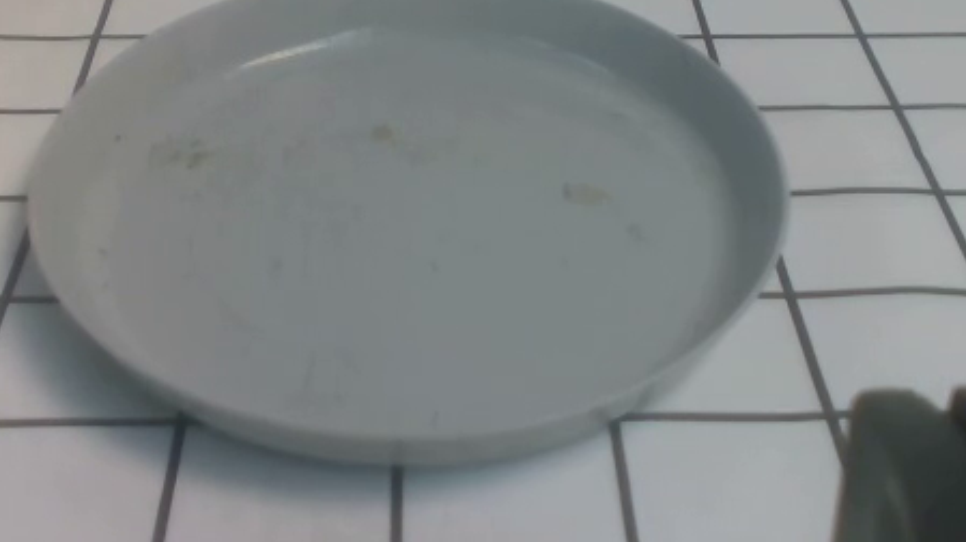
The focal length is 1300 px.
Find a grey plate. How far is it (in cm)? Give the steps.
Position in the image: (424, 220)
Edges: (31, 218), (784, 218)
Size in pixels = 784 - 31 = 753 px
Physical size ≈ 18.9 cm
Depth = focal length * physical size / size in pixels = 1300 * 18.9 / 753 = 32.6 cm
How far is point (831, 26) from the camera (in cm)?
43.4
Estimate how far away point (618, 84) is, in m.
0.398
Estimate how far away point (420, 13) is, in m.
0.422
